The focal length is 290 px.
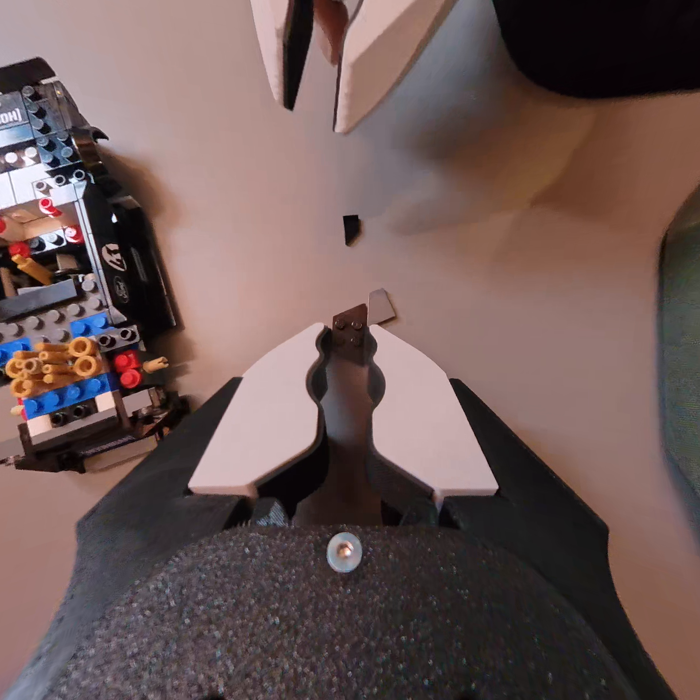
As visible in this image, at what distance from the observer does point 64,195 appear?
122mm

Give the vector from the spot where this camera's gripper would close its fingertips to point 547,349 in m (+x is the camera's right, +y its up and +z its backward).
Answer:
(0.102, -0.010, -0.006)

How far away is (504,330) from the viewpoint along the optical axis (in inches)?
5.92

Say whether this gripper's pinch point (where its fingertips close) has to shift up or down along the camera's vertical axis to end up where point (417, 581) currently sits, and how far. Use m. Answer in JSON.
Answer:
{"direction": "down", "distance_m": 0.046}

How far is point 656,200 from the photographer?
16.1cm

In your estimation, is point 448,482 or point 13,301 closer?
point 448,482

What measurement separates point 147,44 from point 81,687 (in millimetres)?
256

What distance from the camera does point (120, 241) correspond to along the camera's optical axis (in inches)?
5.31

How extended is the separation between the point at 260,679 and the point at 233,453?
40 mm

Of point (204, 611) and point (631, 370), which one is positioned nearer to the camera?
point (204, 611)

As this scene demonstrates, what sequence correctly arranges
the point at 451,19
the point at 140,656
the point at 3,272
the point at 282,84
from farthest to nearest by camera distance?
the point at 451,19, the point at 3,272, the point at 282,84, the point at 140,656

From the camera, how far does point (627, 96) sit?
16.8 cm

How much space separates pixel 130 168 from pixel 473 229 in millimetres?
183

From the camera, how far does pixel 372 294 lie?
0.147m

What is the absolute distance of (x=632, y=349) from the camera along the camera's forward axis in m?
0.151

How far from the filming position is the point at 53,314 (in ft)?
0.385

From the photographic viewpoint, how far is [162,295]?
142 millimetres

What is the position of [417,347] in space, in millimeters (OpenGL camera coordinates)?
(34, 1, -148)

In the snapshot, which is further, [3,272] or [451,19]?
[451,19]

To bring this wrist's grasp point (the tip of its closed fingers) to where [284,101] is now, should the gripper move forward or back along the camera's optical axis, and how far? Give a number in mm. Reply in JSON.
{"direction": "back", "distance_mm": 41}

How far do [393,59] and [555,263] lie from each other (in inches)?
4.90

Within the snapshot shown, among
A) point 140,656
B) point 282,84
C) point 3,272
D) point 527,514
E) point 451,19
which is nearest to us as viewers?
point 140,656

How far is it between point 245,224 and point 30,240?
0.092m

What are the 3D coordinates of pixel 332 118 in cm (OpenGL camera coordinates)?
(-1.0, 12.7, -16.1)

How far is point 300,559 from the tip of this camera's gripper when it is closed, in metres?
0.105

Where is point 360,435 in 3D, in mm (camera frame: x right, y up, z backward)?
(5, -41, -142)

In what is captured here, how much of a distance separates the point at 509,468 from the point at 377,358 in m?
0.051
